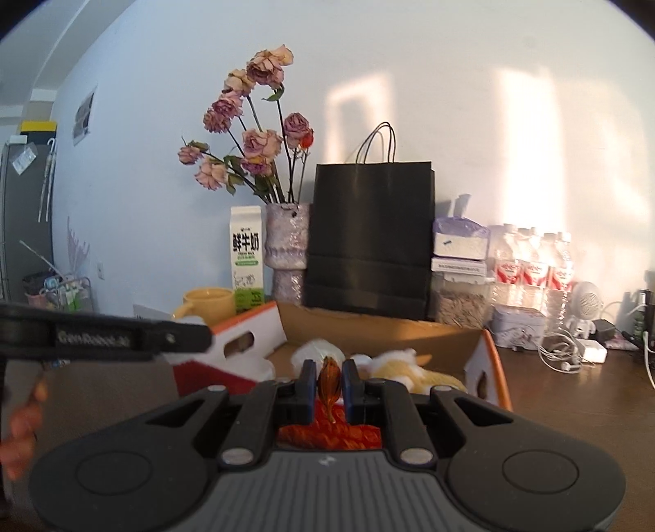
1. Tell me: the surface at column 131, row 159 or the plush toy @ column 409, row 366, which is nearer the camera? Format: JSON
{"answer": "plush toy @ column 409, row 366"}
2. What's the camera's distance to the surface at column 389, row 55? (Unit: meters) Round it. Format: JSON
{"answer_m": 0.57}
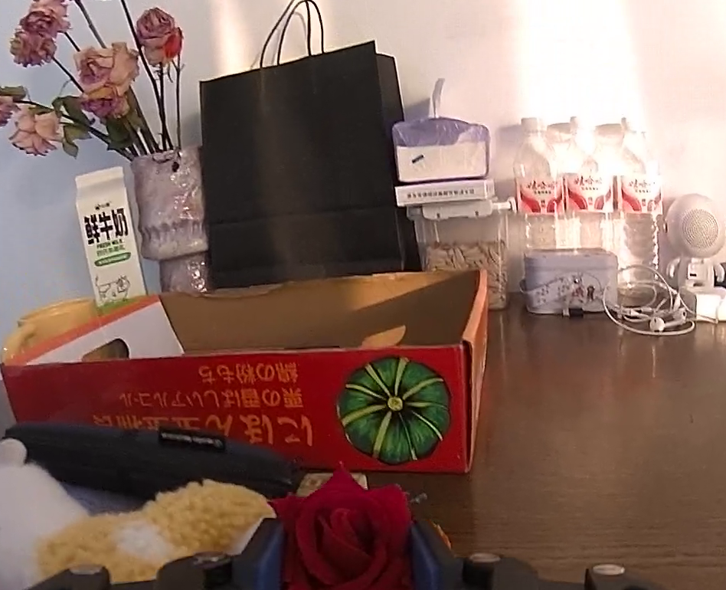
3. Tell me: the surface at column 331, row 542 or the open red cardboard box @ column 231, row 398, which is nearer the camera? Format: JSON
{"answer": "surface at column 331, row 542"}
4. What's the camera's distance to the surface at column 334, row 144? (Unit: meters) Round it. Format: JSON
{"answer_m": 0.67}
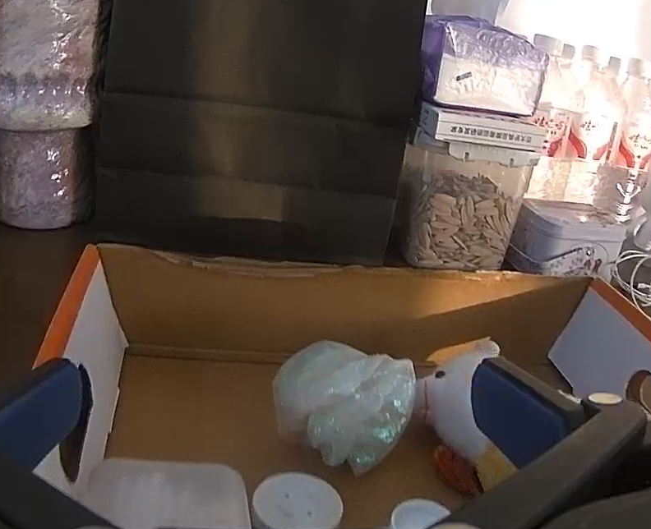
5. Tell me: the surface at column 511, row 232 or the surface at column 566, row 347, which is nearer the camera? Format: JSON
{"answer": "surface at column 566, row 347"}
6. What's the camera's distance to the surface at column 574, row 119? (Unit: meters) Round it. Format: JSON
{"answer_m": 0.60}
